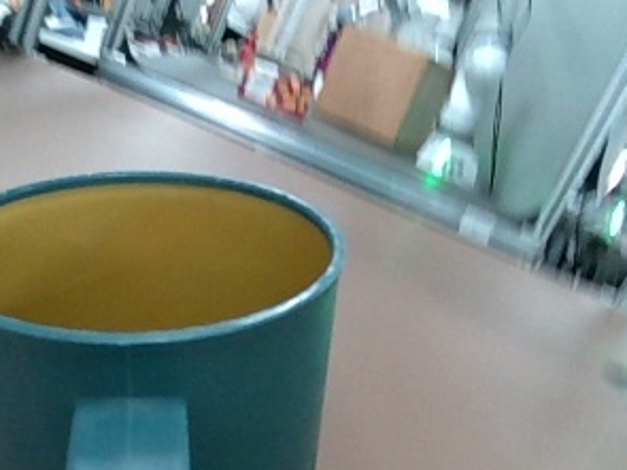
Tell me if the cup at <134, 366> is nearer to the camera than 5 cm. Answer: No
